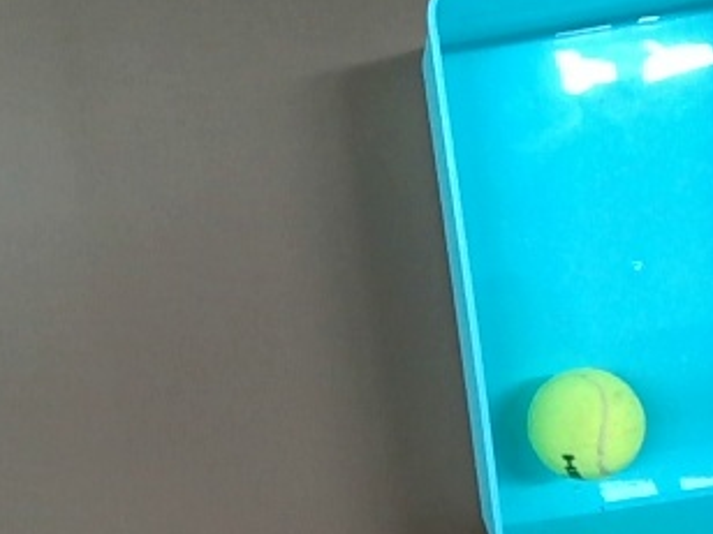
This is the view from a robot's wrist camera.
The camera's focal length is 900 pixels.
Prompt: What's the straight distance from the yellow-green tennis ball at pixel column 589, row 421 over to the blue bin at pixel column 691, row 132 (inches)?
Response: Roughly 7.4 in.

Prompt: 4 in of clearance, enough for the yellow-green tennis ball at pixel column 589, row 421? Write 1 for yes and 0 for no.
Response: 1

Prompt: Checking: how far is the blue bin at pixel column 691, row 132 from my camera right now (inches)?
Response: Roughly 20.8 in.

Prompt: What distance separates the yellow-green tennis ball at pixel column 589, row 421 from the camera (inches)?
Response: Roughly 19.7 in.

